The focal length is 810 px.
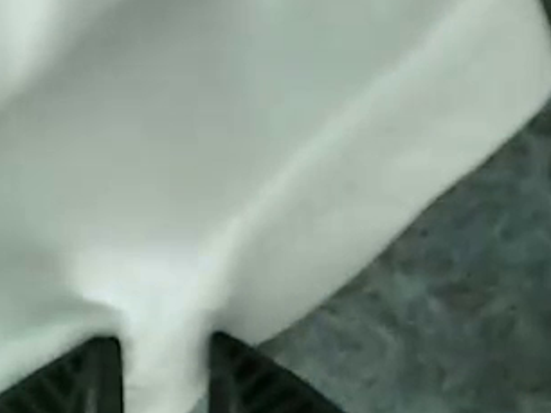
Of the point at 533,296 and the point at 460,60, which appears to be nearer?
the point at 460,60

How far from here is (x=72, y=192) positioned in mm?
101

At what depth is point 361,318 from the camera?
0.124 m

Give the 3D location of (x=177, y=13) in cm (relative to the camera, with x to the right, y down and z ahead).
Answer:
(-1.1, -2.2, 9.3)

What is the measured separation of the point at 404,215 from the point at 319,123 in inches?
0.78

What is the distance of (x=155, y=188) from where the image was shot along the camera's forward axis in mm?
104

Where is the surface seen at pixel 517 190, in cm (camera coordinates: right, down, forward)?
(3.3, -0.2, 11.7)

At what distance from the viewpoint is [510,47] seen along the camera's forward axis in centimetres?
10.4

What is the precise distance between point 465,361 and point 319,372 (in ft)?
0.077

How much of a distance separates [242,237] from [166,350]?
20 millimetres

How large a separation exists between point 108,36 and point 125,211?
0.92 inches

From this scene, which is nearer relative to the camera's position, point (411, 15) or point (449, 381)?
point (411, 15)

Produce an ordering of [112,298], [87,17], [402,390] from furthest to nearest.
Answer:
1. [402,390]
2. [112,298]
3. [87,17]

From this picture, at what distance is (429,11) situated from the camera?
0.327 feet

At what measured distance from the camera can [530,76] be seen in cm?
10.7

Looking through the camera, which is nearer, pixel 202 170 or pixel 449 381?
pixel 202 170

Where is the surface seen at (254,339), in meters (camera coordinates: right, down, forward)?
(-0.003, 0.020, 0.121)

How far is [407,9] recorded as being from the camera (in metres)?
0.099

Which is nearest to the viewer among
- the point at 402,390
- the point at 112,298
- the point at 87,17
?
the point at 87,17

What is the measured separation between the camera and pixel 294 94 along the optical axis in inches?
3.99

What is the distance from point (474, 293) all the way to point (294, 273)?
0.028 metres

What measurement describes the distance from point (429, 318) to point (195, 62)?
5.6cm

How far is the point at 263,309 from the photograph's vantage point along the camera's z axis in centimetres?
11.8
